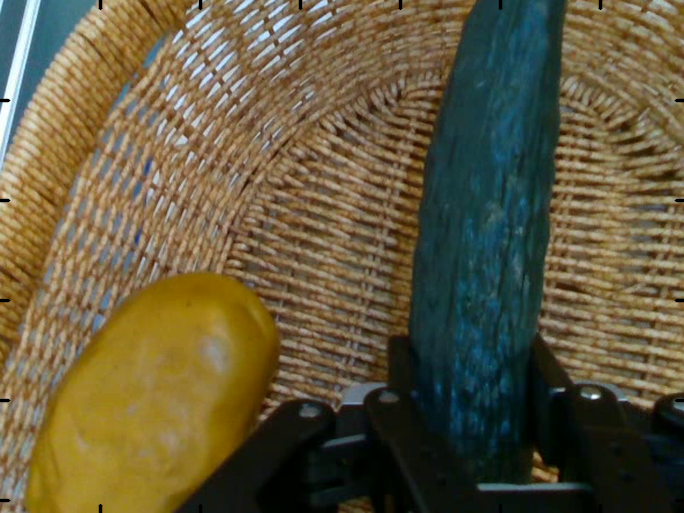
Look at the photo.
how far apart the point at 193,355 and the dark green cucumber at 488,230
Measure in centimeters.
9 cm.
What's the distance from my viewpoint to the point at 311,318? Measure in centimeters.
24 cm.
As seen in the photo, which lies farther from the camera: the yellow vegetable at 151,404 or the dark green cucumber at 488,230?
The yellow vegetable.
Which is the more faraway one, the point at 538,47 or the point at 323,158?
The point at 323,158.
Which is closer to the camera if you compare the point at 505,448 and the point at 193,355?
The point at 505,448.
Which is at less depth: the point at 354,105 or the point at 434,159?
The point at 434,159.
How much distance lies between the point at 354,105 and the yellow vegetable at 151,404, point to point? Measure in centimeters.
13 cm.
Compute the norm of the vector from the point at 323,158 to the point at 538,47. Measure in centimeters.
12 cm.
